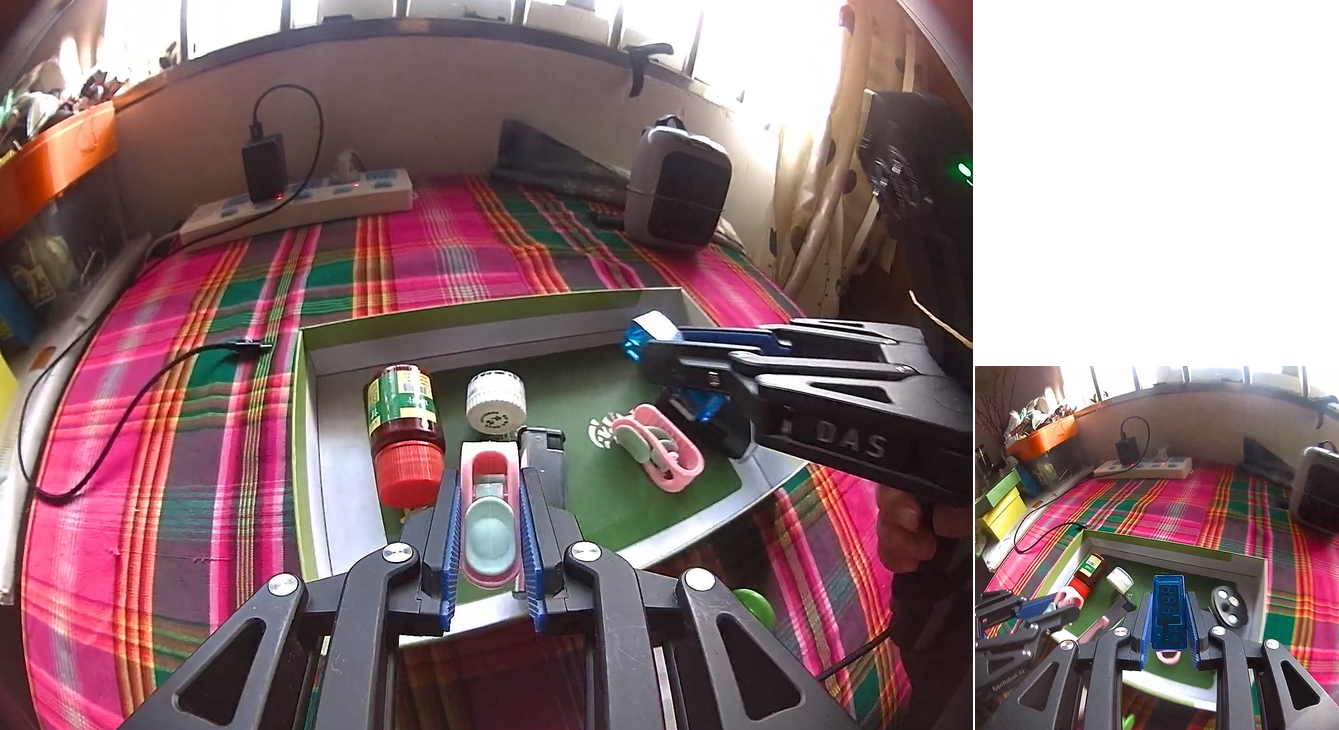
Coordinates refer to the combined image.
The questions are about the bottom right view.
Estimate the camera's range to the translucent blue USB meter at pixel (1169, 611). Tell me briefly.
Estimated at 11.3 cm.
Quick one: depth of the spot at (1200, 600)? Tell me briefly.
Approximately 17.8 cm.
How far does the spot at (1097, 656) lie from the point of view of this shot? Tell me briefly.
It's roughly 6.1 cm from the lens.
How far off is the spot at (1073, 643) from whoever took this picture? Tell me briefly.
Around 6.7 cm.
what is distance of the spot at (1102, 587) to the camera
Tell me briefly.
Roughly 21.1 cm from the viewpoint.
